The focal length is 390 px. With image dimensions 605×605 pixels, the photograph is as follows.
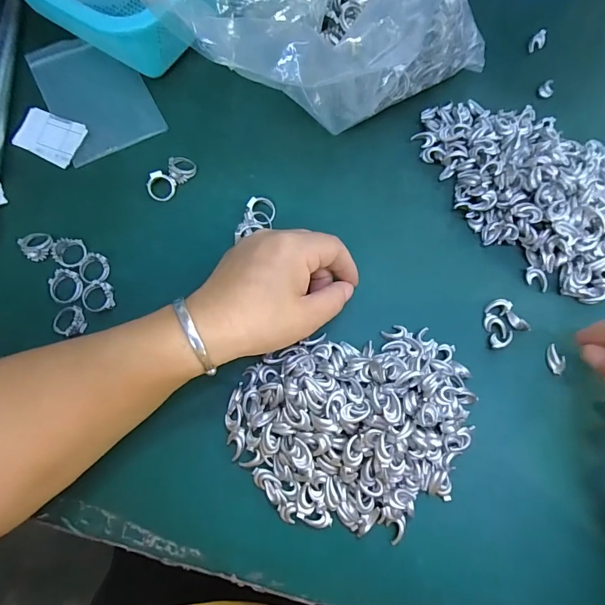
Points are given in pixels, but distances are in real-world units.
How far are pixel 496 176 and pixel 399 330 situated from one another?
144 mm

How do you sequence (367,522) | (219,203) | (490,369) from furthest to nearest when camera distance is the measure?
(219,203) → (490,369) → (367,522)

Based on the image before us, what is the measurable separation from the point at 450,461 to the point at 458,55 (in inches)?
12.47

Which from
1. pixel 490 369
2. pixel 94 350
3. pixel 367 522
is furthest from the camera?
pixel 490 369

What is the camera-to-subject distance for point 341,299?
262mm

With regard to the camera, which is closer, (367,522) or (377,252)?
(367,522)

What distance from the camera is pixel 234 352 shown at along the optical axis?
0.226 meters

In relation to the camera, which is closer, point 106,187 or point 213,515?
point 213,515

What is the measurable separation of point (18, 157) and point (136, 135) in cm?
9.3

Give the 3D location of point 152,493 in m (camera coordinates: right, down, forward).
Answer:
(-0.098, 0.125, 0.254)

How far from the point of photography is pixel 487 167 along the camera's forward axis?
0.305m

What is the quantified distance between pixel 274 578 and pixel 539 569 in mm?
170

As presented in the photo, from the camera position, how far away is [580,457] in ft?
0.867

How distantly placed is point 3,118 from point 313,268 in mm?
282

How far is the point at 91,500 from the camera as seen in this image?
252 mm

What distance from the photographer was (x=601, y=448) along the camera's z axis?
0.874 feet

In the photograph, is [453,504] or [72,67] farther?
[72,67]

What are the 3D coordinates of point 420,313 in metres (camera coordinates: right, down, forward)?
(0.088, 0.008, 0.289)

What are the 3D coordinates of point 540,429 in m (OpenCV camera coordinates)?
(0.165, 0.088, 0.270)

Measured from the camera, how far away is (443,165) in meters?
0.318

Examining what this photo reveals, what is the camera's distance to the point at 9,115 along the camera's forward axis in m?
0.312

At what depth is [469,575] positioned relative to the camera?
24.5 centimetres

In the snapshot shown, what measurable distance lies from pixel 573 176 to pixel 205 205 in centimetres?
28.2
